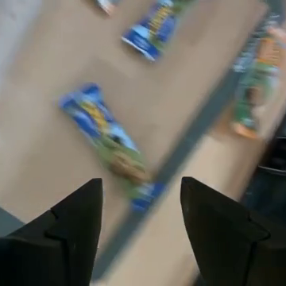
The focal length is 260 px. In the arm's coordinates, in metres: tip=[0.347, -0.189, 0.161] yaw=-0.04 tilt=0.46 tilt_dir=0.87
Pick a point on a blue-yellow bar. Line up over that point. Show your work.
Blue-yellow bar: pixel (108, 149)
Where the gripper would land: (84, 165)
Gap right in the image: about 0.022 m
Gap up in the image: about 0.017 m
Image right, in the arm's axes = (cos(yaw), sin(yaw)) = (cos(-0.04), sin(-0.04)) = (0.999, -0.040)
Image up, in the arm's axes = (-sin(yaw), cos(yaw)) = (0.040, 0.999)
Move = gap right * image right + gap up * image up = 0.022 * (0.999, -0.040) + 0.017 * (0.040, 0.999) = (0.023, 0.016) m
Goal = tip + move = (0.347, -0.189) + (0.023, 0.016) = (0.370, -0.173) m
Length of the move = sqrt(0.023^2 + 0.016^2) = 0.028 m
Lined up to begin with (within 0.02 m)? 0.028 >= 0.02, so no
